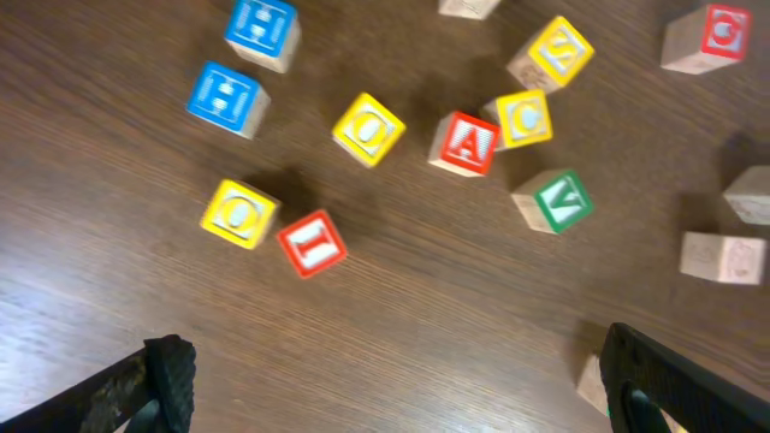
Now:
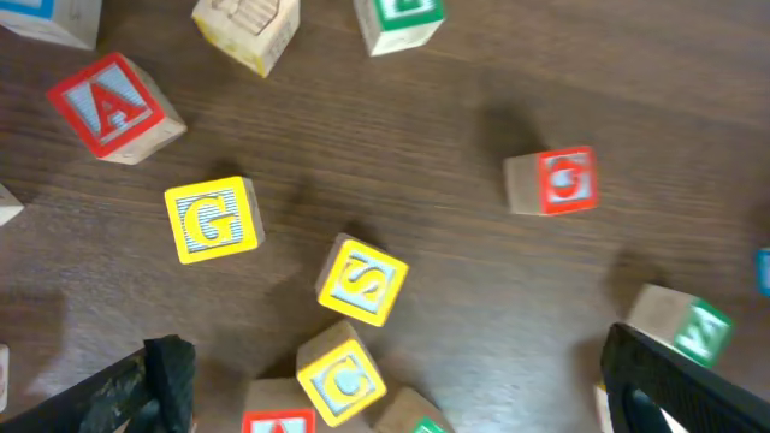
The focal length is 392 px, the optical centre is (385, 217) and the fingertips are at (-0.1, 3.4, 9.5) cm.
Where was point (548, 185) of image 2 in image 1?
[710, 31]
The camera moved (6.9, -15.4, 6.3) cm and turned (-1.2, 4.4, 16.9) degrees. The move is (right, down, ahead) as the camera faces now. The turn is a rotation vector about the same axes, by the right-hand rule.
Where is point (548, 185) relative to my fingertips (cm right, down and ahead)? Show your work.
Match in image 1: (710, 31)
Lens distortion: small
Corrected for the turn = (710, 31) rotated by (1.2, -4.4, -16.9) degrees = (601, -48)
Shift in y = -48 - 185 = -233 px
Pixels from centre = -48 - 217 = -265 px
Depth = (focal length * move down - pixels from centre * move ahead) / shift = (392 * (-15.4) - (-265) * 6.3) / (-233) = (-6036.8 - (-1669.5)) / (-233) = -4367.3 / (-233) = 18.7 cm
Right of the camera = (x - centre x) * depth / focal length = (548 - 385) * 18.7 / 392 = 7.8 cm
Down from the camera = (y - centre y) * depth / focal length = (185 - 217) * 18.7 / 392 = -1.5 cm
Offset = (right, down, depth) - fingertips = (7.8, -1.5, 18.7) - (-0.1, 3.4, 9.5) = (7.9, -4.9, 9.2) cm
Between the fingers? no
